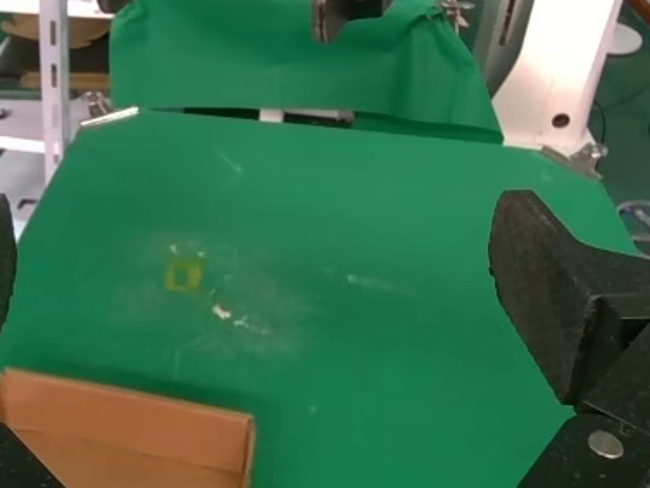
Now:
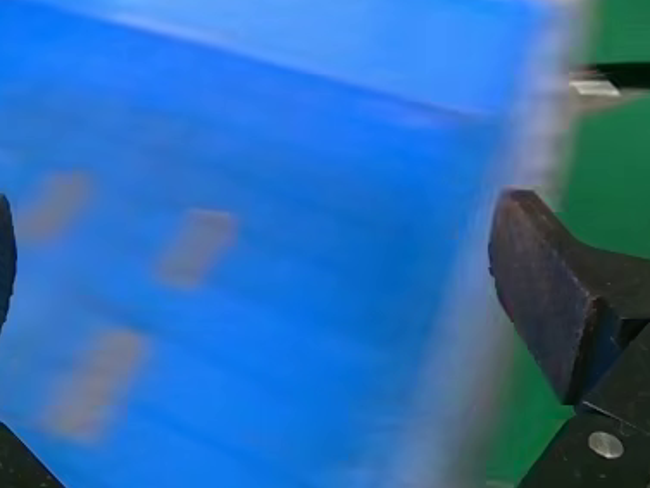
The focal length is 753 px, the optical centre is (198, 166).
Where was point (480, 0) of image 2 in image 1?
out of view
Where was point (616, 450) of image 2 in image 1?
on the gripper
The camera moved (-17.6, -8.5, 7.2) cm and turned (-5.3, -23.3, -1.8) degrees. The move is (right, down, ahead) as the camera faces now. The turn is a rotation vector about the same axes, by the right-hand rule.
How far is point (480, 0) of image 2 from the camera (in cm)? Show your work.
Match in image 1: out of view, so can't triangulate
Depth by eye ≈ 36.8 cm
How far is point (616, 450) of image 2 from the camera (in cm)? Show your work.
Match in image 1: it moves with the camera, so can't triangulate
Depth by eye ≈ 8.3 cm
